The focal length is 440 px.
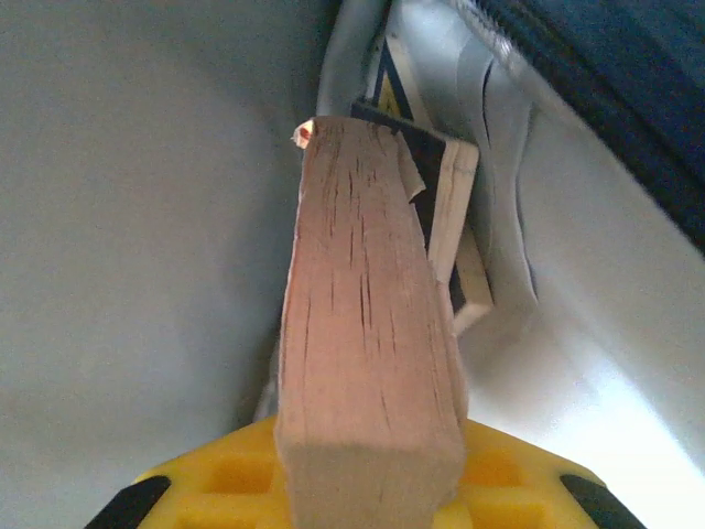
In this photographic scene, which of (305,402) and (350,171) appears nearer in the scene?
(305,402)

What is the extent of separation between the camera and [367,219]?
8.1 cm

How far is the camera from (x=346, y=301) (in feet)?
0.217

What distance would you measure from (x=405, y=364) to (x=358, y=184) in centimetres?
4.3

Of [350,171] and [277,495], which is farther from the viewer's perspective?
[350,171]

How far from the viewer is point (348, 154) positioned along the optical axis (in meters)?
0.098

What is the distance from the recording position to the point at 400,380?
58mm

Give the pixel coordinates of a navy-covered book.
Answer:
[447,209]

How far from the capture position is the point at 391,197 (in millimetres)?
87

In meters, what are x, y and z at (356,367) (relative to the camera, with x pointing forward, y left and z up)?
(0.059, -0.001, -0.013)

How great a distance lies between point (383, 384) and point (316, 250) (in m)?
0.027

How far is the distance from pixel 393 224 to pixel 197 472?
0.052 metres

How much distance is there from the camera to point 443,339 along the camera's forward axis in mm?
65

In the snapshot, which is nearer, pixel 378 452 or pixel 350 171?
pixel 378 452

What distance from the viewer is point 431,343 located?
6.3 cm

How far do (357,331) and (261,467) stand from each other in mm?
29

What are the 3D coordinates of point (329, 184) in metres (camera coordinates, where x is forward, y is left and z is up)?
(0.089, 0.005, 0.017)

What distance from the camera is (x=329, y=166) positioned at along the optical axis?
0.094 m
